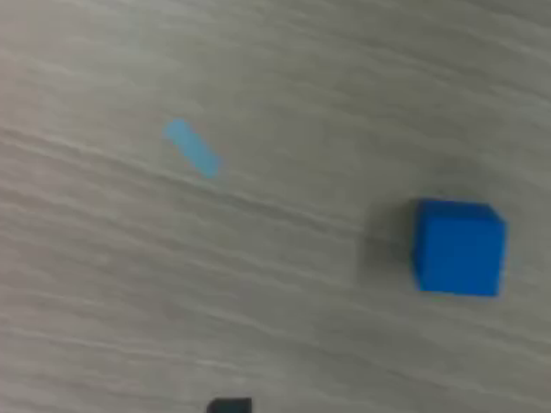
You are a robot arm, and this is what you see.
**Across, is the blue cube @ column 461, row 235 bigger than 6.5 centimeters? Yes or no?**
no

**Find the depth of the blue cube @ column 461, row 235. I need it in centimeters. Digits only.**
27.7

